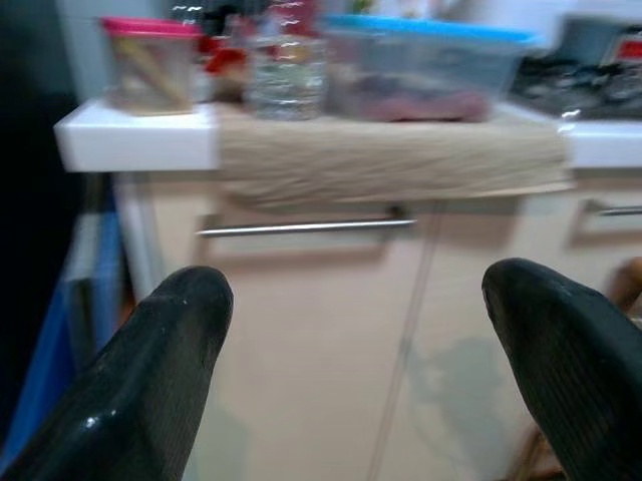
[request] In three-dimensional space, how far apart are point (338,316) and point (153,151)? A rough figure will do.
[reply] It's about 271 millimetres.
[request] Can you tell how far point (521,340) is from the camera? A rough figure will do.
[reply] I'd estimate 85 millimetres.
[request] From the camera, how far is point (153,151)? A rough figure will do.
[reply] 330 millimetres, roughly.
[request] Is the gap between the camera and point (265,48) smaller than 100 millimetres? Yes or no?
[reply] no
[request] Measure point (265,48) to point (625,267), straight line. A rough figure will do.
[reply] It comes to 535 millimetres.
